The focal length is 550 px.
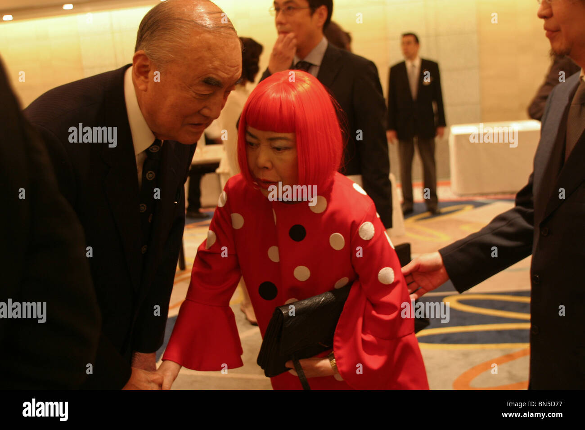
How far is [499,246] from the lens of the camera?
5.97 ft

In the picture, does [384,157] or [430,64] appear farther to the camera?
[430,64]

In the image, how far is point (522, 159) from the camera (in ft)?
24.1

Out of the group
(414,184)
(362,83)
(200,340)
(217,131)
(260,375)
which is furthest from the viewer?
(414,184)

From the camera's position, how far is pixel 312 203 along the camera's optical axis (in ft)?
4.79

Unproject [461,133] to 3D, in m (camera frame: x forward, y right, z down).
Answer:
(7.39, 2.26, -1.08)

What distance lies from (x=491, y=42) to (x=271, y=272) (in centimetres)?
900

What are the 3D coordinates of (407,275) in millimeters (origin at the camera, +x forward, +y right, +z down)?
(1781, 368, 196)

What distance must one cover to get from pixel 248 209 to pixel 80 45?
27.5 ft

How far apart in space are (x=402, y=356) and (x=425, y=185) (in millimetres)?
5778

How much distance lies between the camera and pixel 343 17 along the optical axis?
937 cm

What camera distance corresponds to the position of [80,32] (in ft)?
28.7

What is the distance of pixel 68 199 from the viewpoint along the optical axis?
129 cm

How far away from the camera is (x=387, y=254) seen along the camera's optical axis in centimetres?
145

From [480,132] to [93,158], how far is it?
273 inches

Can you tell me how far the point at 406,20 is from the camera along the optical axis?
9297mm

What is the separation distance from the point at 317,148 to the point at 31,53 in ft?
29.7

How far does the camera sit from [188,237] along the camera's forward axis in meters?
6.32

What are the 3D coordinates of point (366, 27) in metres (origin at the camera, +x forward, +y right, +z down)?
(9.43, 1.25, -3.19)

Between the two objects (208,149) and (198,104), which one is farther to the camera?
(208,149)

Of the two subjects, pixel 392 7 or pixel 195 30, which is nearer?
pixel 195 30

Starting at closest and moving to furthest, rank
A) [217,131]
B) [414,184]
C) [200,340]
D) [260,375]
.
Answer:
1. [200,340]
2. [260,375]
3. [217,131]
4. [414,184]

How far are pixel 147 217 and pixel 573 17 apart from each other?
1.23 m
